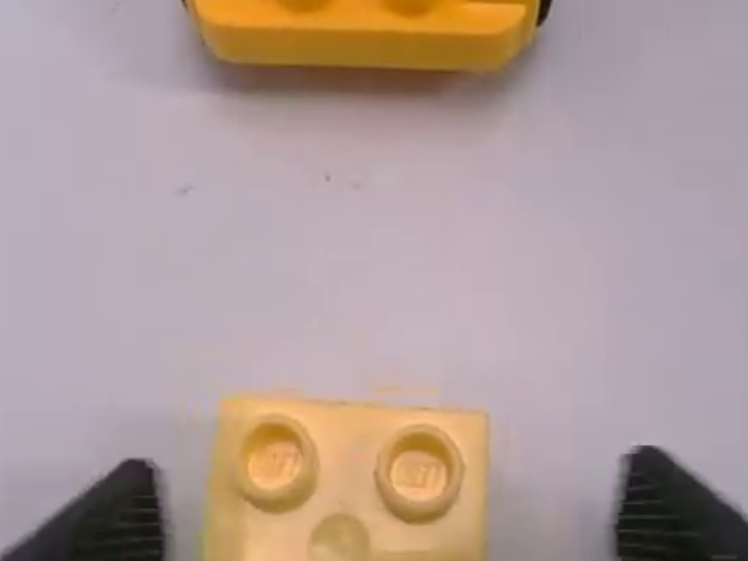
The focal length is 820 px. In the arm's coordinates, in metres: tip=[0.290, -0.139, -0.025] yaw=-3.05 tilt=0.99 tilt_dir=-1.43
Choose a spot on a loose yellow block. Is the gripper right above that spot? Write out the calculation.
Loose yellow block: at (341, 541)
Where the gripper would land: (394, 498)
Gap right in the image ~ -0.006 m
Gap up in the image ~ -0.006 m
Image right, in the arm's axes = (cos(yaw), sin(yaw)) = (cos(-3.05), sin(-3.05)) = (-0.996, -0.091)
Image up, in the arm's axes = (-sin(yaw), cos(yaw)) = (0.091, -0.996)
Move = gap right * image right + gap up * image up = -0.006 * (-0.996, -0.091) + (-0.006) * (0.091, -0.996) = (0.005, 0.007) m
New position = tip + move = (0.290, -0.139) + (0.005, 0.007) = (0.295, -0.132) m
Distance to move = sqrt(0.005**2 + 0.007**2) = 0.009 m
Lined up (within 0.02 m)? 0.009 < 0.02, so yes
